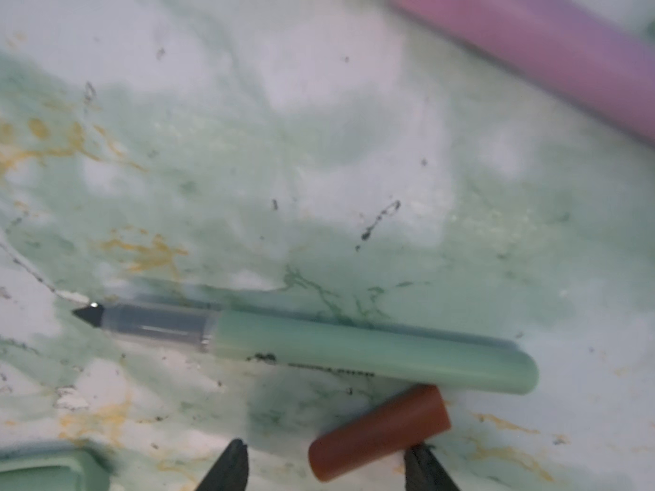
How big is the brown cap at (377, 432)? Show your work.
Real size ≈ 4.2 cm
Edge pixels: (310, 465), (443, 402)
Size in the image = √((443 − 310)² + (465 − 402)²) = 147 px
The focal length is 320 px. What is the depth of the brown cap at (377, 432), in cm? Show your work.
Depth = focal length × real size / size in the image = 320 × 4.2 / 147 = 9.1 cm
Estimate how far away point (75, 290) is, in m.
0.092
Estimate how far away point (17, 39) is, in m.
0.074
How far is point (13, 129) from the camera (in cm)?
8.1
